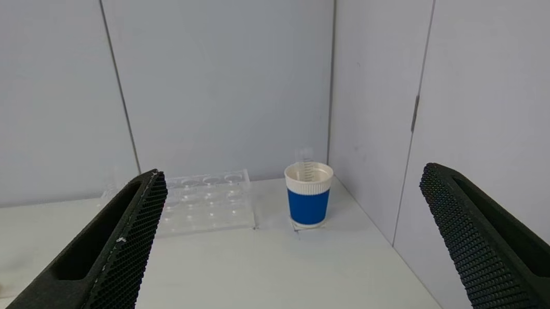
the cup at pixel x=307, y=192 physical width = 63mm
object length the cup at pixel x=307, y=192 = 109mm
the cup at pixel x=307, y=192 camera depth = 513mm
